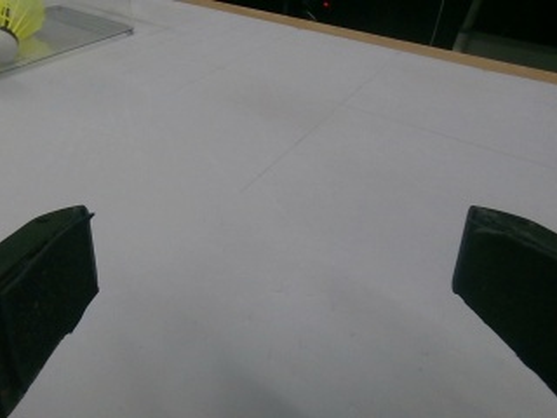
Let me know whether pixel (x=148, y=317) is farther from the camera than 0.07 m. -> yep
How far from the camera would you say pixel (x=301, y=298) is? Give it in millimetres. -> 163
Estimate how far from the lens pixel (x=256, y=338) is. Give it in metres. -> 0.146
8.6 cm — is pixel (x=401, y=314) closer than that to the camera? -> nope
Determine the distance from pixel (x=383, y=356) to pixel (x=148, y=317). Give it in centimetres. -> 9.3
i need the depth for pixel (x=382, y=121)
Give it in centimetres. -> 28.6
